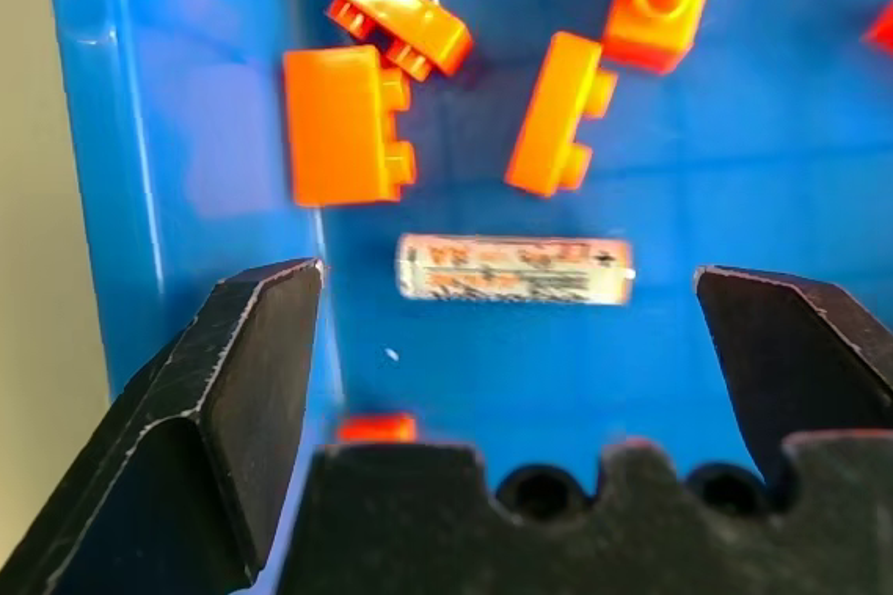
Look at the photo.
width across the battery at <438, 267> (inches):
0.5
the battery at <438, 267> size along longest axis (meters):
0.048
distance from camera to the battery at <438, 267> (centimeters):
12.4
